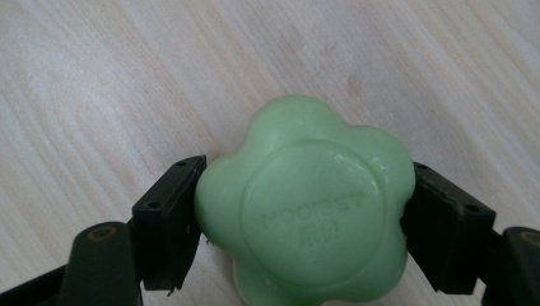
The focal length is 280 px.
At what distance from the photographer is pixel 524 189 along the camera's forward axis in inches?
4.45

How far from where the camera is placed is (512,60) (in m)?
0.11

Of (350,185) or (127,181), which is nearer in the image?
(350,185)

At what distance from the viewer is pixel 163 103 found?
0.346 ft

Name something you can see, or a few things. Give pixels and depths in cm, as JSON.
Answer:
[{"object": "green flower-shaped soap", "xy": [306, 207], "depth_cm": 6.1}]

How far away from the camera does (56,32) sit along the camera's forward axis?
4.04 inches

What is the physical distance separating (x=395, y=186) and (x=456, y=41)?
0.08 m

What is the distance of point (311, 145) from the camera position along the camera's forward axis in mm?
62

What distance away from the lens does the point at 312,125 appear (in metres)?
0.06

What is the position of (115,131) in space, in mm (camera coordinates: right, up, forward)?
(-59, 8, 105)

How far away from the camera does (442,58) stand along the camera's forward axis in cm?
11.0

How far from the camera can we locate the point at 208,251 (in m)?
0.11

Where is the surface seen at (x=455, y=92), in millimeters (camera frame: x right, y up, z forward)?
(75, 24, 111)

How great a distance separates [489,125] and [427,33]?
0.148 ft

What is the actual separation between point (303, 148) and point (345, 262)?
35 mm

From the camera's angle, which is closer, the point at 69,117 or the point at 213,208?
the point at 213,208

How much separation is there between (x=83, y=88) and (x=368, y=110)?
110 millimetres
